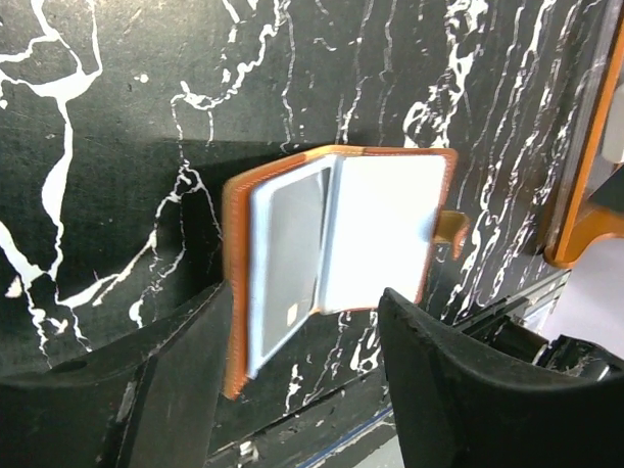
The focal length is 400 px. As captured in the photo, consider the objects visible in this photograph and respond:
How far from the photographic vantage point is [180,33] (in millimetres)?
138

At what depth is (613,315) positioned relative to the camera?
0.677 metres

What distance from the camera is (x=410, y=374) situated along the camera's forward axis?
0.319 ft

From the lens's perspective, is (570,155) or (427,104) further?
(570,155)

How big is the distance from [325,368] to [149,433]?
227 mm

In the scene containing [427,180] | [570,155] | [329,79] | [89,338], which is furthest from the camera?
[570,155]

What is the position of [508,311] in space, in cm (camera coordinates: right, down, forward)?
(26.8, 10.6, 54.6)

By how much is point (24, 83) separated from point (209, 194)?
0.240 ft

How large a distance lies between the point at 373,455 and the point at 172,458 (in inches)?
15.58

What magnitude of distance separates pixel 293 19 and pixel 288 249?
0.097 metres

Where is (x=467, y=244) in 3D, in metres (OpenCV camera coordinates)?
(0.144, 0.010, 0.373)

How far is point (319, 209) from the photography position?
202 mm

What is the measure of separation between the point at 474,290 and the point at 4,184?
0.421m

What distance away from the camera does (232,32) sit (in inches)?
5.89

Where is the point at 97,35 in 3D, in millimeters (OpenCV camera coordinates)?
(-66, -61, 122)

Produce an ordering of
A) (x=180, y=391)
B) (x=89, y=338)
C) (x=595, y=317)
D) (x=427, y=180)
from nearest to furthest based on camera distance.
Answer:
(x=180, y=391) → (x=89, y=338) → (x=427, y=180) → (x=595, y=317)

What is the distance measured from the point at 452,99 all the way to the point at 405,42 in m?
0.068

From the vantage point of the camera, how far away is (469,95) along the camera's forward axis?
277 millimetres

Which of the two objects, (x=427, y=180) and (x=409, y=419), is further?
(x=427, y=180)

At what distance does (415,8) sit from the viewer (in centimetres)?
21.0

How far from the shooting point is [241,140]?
0.557ft

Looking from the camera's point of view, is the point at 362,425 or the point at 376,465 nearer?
the point at 362,425

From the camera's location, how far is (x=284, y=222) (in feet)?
0.569
